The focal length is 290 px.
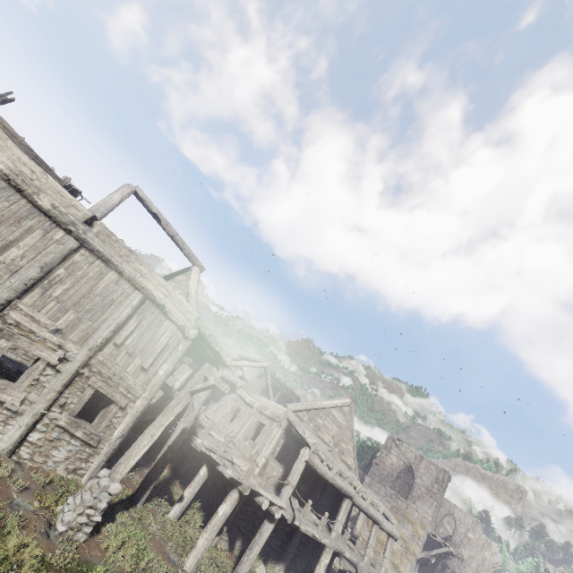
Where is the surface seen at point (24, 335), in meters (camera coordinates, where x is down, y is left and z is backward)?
(1.27, 6.84, -7.48)

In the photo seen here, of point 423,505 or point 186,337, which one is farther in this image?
point 423,505

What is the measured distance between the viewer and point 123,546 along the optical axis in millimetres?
7586

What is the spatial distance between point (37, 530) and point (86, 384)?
3346mm

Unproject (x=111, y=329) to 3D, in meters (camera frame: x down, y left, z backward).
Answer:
(1.32, 5.33, -8.73)

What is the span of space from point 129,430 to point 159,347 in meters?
2.73

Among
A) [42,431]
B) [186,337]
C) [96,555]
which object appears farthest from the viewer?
[186,337]

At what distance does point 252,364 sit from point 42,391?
17.2 m

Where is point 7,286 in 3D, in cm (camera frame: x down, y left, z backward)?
(-1, 694, -712)

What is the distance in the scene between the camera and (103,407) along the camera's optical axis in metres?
10.1

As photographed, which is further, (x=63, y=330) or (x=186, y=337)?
(x=186, y=337)

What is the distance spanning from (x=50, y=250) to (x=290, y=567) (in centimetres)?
1830

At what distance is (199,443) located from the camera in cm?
1268

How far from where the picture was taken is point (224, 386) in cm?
758

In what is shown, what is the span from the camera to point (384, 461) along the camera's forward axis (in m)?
28.7

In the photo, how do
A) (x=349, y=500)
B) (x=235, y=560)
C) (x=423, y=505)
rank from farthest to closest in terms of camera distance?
1. (x=423, y=505)
2. (x=349, y=500)
3. (x=235, y=560)

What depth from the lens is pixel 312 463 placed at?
12492 mm

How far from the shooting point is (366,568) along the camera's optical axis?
49.6ft

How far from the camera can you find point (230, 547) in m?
12.4

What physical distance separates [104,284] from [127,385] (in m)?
3.32

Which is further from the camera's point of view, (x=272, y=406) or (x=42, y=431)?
(x=272, y=406)

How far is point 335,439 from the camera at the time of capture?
17.2 meters

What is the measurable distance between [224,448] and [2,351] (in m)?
8.51
